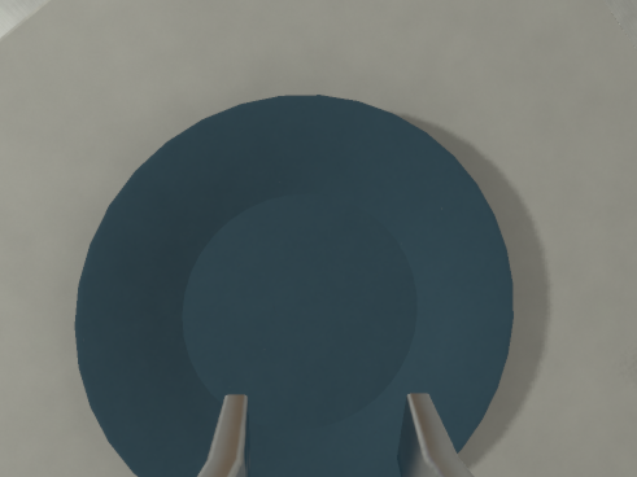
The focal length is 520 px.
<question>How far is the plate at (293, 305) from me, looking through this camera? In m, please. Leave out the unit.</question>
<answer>0.267</answer>
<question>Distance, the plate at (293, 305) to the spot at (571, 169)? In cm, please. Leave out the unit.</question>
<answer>17.6</answer>
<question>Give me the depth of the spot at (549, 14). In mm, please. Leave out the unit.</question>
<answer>291</answer>
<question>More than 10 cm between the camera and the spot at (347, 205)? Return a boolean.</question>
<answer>True</answer>
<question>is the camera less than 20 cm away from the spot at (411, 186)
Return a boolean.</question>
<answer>False</answer>
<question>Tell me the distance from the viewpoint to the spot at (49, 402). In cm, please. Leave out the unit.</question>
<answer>24.7</answer>
